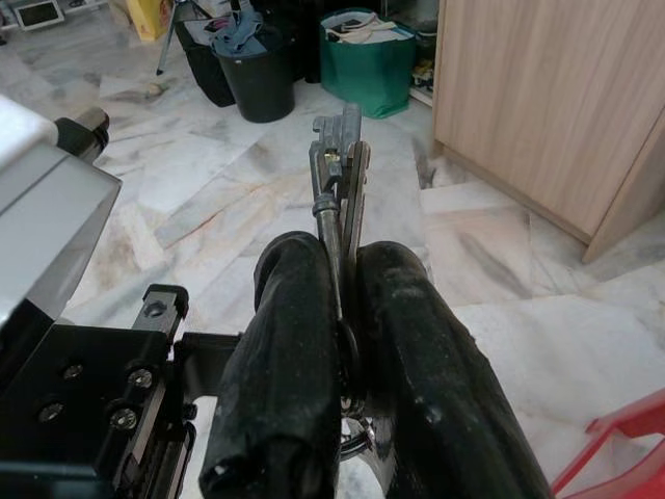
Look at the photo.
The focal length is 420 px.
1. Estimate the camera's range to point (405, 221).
approximately 123.7 centimeters
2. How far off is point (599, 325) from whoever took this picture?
approximately 96.1 centimeters
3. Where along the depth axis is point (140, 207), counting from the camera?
approximately 143.1 centimeters
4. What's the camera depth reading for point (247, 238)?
approximately 127.2 centimeters
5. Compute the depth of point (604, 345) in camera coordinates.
approximately 93.1 centimeters
